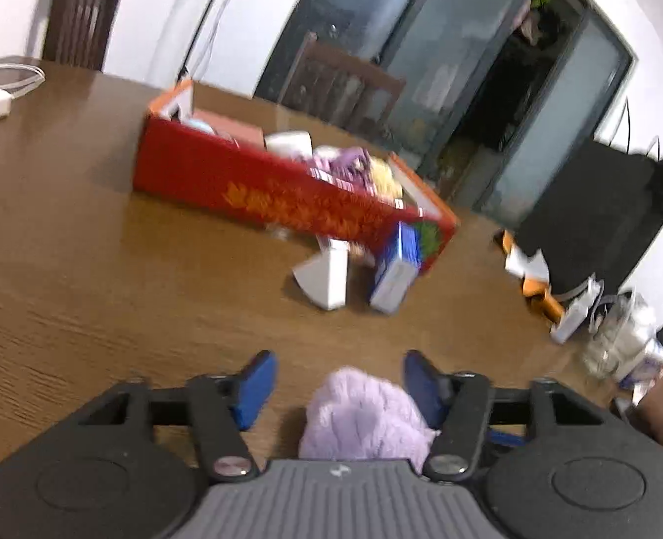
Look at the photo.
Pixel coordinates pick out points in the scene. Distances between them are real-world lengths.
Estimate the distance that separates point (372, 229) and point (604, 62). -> About 296.1 cm, straight-line.
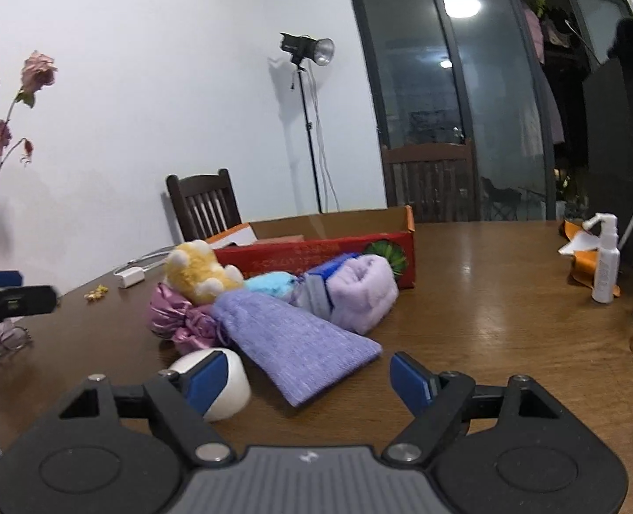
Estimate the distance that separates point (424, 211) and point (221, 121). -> About 101.2 cm, straight-line.
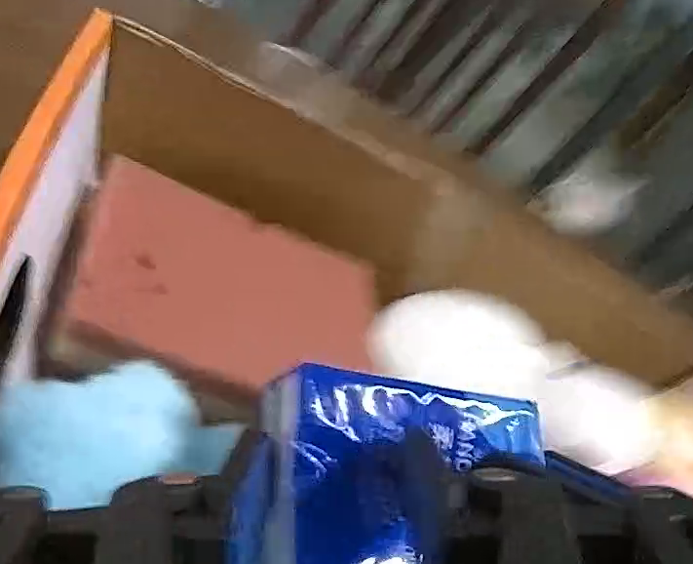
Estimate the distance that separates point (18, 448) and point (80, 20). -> About 24.5 cm, straight-line.
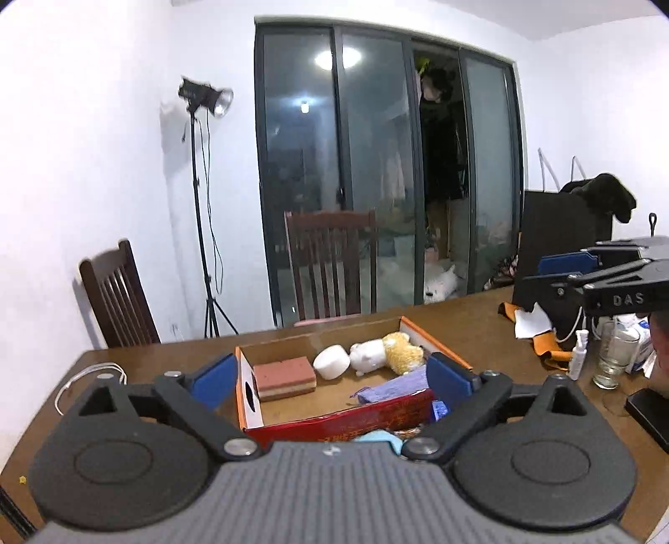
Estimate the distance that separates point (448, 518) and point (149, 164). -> About 176.7 cm, straight-line.
